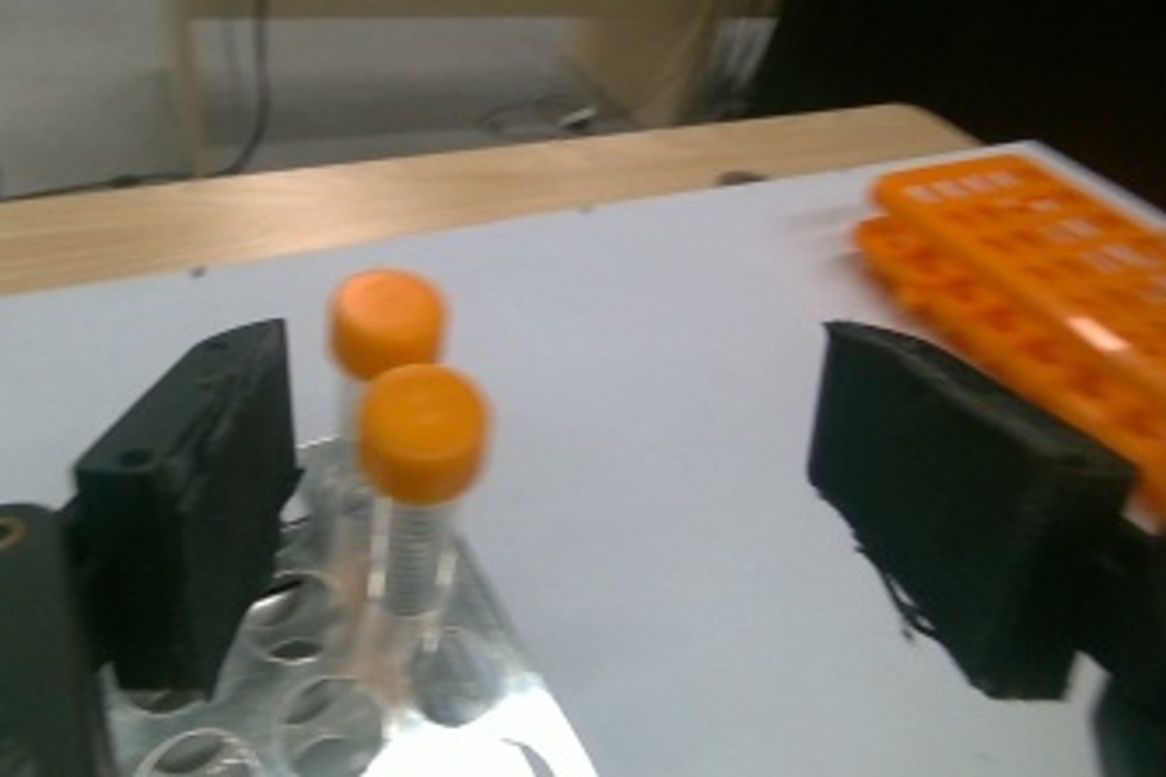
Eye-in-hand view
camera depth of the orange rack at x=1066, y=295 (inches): 12.6
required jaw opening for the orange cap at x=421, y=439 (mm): 19
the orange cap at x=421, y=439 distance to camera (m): 0.114
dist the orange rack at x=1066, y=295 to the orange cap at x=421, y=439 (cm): 33.5
